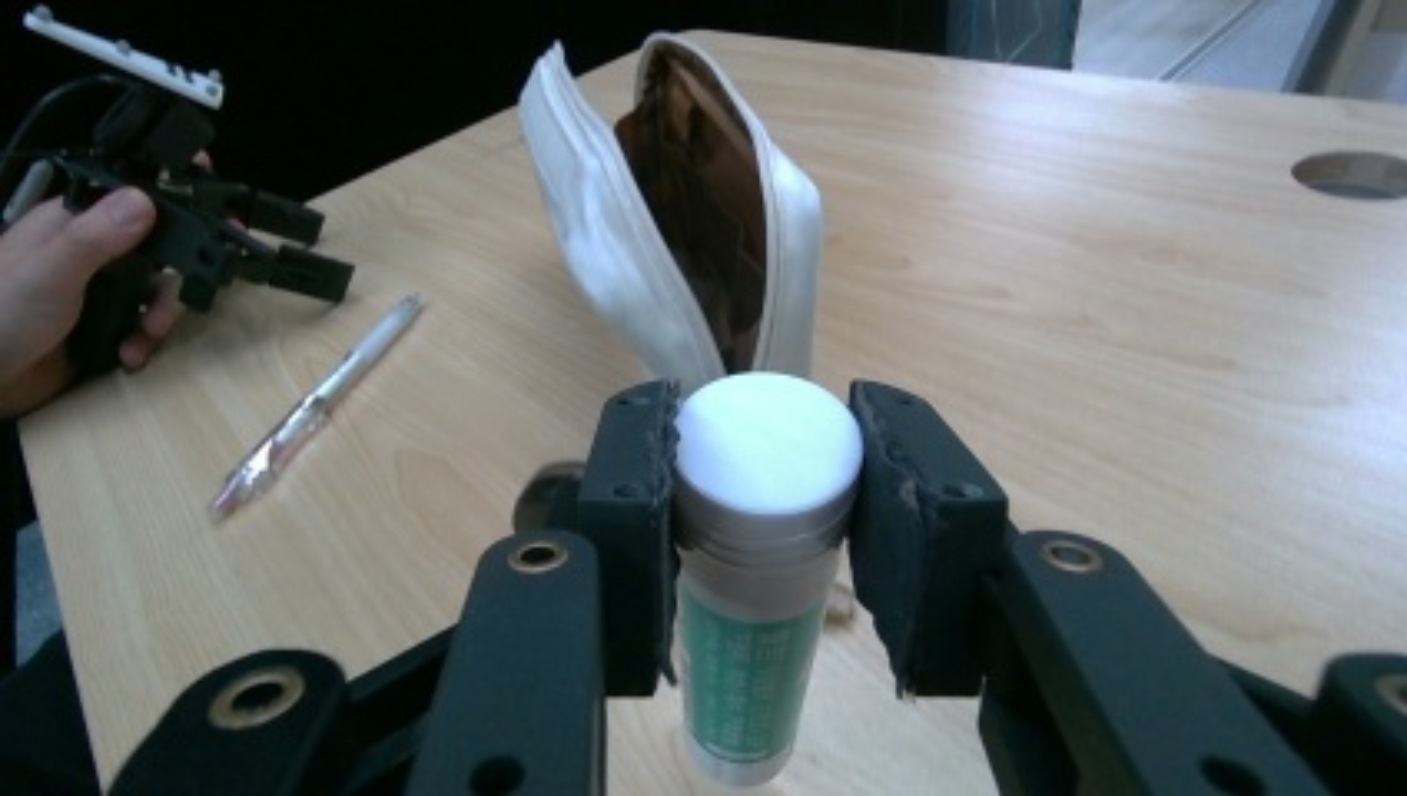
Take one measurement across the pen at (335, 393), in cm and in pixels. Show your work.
Physical span ≈ 13.8 cm
Endpoints: (214, 515), (420, 309)
Span in the image = sqrt((420 - 214)^2 + (515 - 309)^2) = 291 px
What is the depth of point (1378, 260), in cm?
28.5
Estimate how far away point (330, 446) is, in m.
0.31
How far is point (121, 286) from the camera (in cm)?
36.7
